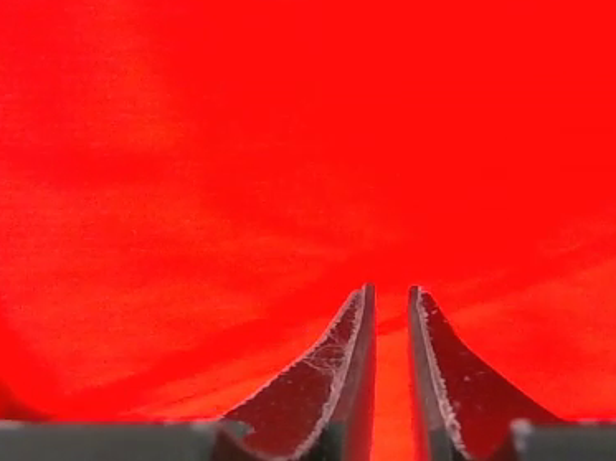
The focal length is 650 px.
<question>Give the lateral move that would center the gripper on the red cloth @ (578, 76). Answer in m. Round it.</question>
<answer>0.06 m to the right, roughly.</answer>
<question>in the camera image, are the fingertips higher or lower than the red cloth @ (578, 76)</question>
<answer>The fingertips are lower in the camera image.</answer>
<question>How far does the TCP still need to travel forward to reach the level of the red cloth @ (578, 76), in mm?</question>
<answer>74 mm along the approach axis.</answer>
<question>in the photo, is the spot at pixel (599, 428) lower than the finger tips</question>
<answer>Yes.</answer>
